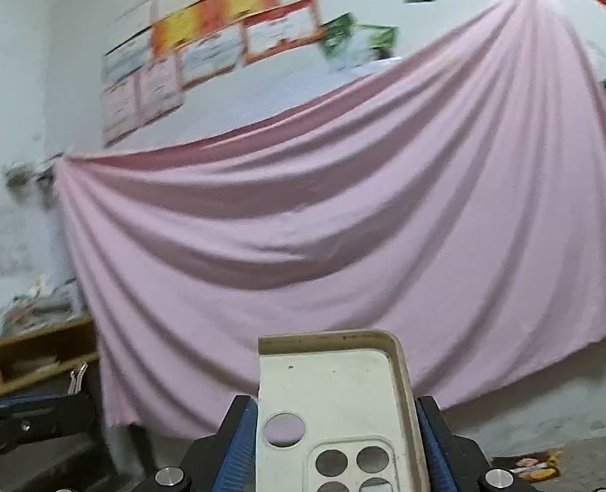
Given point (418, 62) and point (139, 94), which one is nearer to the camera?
point (418, 62)

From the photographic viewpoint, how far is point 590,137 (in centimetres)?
80.1

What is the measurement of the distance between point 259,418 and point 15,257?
1.616 meters

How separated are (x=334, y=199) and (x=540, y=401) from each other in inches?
33.67

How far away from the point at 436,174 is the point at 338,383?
94.2cm

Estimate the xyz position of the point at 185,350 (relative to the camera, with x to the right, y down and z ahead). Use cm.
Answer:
(-36.2, 30.7, 108.8)

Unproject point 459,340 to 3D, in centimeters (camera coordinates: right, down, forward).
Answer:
(40.0, 23.3, 89.0)

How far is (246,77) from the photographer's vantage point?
1.175 m

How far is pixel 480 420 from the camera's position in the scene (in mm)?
945

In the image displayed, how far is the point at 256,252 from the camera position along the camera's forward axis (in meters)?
1.078

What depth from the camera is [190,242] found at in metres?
1.137

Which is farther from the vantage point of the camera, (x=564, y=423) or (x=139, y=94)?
(x=139, y=94)

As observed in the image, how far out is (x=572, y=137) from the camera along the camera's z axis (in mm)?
825

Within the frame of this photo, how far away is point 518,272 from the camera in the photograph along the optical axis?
2.843 ft

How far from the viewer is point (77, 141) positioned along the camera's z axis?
4.574 feet

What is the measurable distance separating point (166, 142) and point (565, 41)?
1.346 meters

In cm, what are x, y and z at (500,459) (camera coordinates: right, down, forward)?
(60.3, 63.5, 90.5)

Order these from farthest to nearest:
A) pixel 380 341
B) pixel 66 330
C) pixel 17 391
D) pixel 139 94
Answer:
1. pixel 139 94
2. pixel 66 330
3. pixel 17 391
4. pixel 380 341

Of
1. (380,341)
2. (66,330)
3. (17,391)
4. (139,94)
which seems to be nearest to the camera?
(380,341)

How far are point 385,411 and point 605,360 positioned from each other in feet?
3.838

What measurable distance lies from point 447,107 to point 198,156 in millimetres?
753

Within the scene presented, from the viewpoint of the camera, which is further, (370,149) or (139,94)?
(139,94)

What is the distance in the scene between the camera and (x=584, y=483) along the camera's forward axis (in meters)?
0.654
